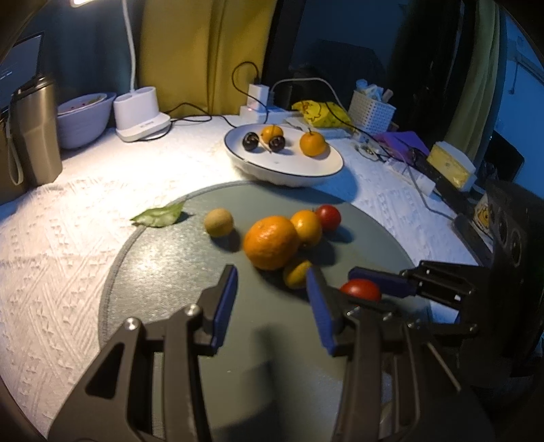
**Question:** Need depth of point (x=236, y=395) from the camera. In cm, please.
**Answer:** Around 9.7cm

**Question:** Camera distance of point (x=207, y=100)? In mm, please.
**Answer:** Around 397mm

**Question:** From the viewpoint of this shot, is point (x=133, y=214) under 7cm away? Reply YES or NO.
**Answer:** NO

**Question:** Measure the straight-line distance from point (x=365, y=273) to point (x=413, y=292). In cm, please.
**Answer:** Around 4.4cm

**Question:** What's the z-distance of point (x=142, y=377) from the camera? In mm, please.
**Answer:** Around 46mm

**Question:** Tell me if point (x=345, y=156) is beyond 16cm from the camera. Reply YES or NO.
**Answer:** YES

